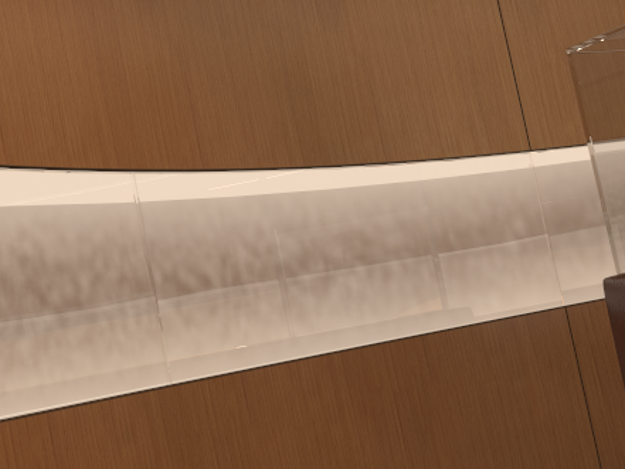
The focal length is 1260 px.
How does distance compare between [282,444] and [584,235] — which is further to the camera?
[584,235]

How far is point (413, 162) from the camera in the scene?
3.00 m

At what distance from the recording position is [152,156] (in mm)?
2380

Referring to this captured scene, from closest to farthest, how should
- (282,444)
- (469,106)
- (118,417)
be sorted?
(118,417)
(282,444)
(469,106)

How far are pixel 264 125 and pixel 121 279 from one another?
582 mm

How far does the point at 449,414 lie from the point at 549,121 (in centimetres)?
86

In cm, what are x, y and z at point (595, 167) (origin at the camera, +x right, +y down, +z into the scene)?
(61, -14, 274)

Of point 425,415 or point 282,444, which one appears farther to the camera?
point 425,415

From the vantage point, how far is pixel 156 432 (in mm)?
2233

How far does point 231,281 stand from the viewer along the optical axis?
2.50 m

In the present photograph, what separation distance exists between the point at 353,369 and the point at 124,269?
0.67 m

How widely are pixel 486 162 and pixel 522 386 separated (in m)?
0.56

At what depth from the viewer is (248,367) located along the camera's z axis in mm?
2489

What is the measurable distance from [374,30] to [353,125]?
27cm

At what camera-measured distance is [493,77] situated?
10.6 ft

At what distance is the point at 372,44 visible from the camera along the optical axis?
298 centimetres

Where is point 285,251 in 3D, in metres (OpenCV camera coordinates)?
(-0.06, 0.04, 2.65)

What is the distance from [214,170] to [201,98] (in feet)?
0.49

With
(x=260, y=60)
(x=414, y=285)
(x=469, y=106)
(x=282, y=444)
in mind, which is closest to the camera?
(x=282, y=444)

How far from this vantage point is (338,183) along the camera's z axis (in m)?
2.82

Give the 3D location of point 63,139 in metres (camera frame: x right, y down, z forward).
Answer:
(-0.44, -0.17, 2.18)

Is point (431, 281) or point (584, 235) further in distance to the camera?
point (584, 235)

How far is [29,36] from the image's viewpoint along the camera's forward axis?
7.08ft
